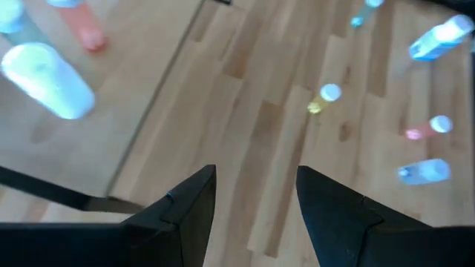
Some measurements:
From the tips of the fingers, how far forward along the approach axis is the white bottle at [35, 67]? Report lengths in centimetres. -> about 6.3 centimetres
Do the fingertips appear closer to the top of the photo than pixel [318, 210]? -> yes
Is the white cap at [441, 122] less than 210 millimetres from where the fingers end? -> no
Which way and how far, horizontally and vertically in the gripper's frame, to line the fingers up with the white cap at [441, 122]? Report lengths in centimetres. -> right 30.5 centimetres, down 5.1 centimetres
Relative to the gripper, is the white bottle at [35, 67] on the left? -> yes
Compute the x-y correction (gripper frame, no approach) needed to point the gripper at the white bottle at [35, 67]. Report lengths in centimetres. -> left 14.3 centimetres, up 4.4 centimetres
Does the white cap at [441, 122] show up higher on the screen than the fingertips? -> yes
